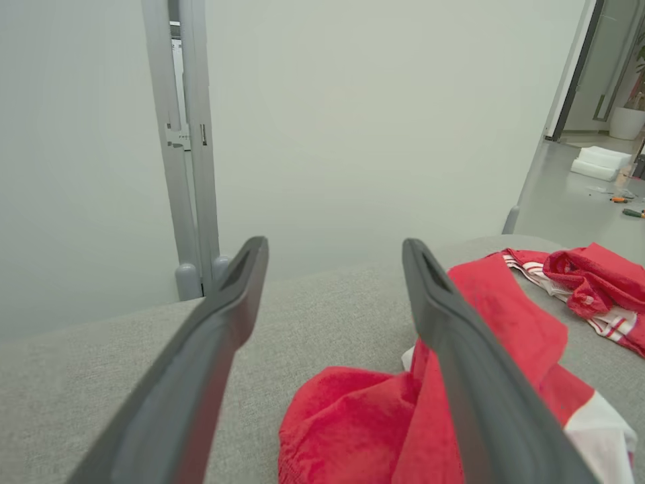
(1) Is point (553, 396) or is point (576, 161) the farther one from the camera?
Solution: Point (576, 161).
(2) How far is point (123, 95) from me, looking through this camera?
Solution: 47.4 cm.
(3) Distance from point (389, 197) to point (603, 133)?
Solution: 525.2 cm.
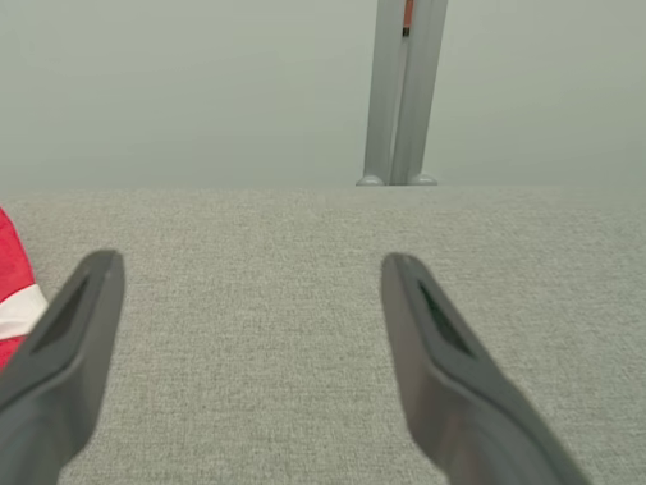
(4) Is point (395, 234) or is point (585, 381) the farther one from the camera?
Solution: Point (395, 234).
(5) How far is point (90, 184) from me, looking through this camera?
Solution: 77.0 cm.
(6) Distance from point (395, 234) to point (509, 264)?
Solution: 6.9 cm.
